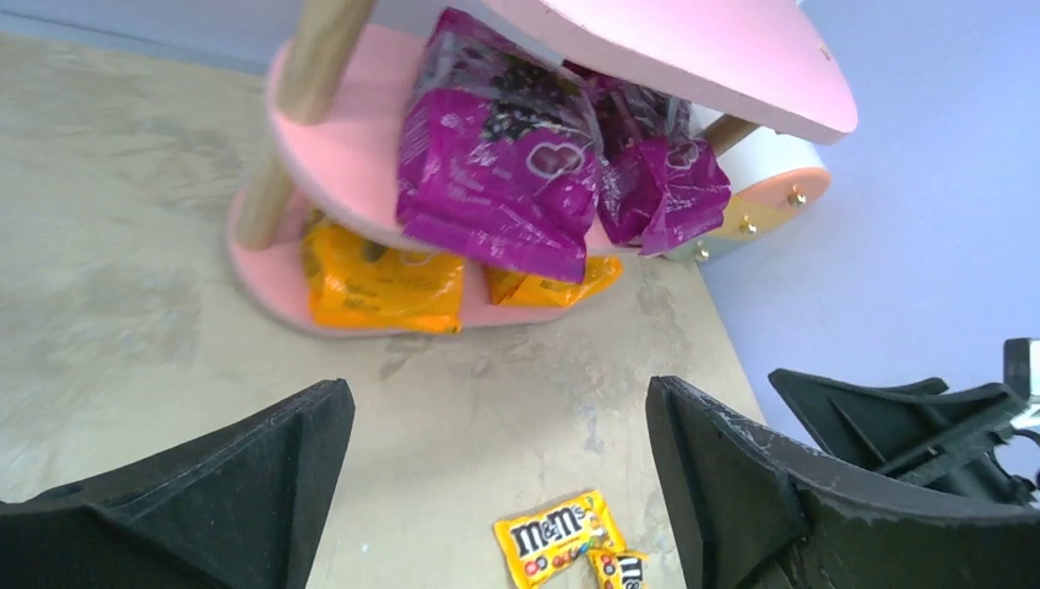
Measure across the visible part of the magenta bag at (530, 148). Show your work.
True size ≈ 12.5 cm
Edges: (405, 123), (599, 163)
Apparent size = √((599 − 405)² + (163 − 123)²) = 198 px
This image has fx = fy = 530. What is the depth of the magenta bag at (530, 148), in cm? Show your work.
Depth = focal length × true size ÷ apparent size = 530 × 12.5 ÷ 198 = 33.5 cm
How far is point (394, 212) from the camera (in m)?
0.32
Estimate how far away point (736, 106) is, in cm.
28.3
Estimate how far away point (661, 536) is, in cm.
58.9
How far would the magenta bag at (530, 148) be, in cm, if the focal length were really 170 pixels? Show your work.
Depth = focal length × true size ÷ apparent size = 170 × 12.5 ÷ 198 = 10.7 cm
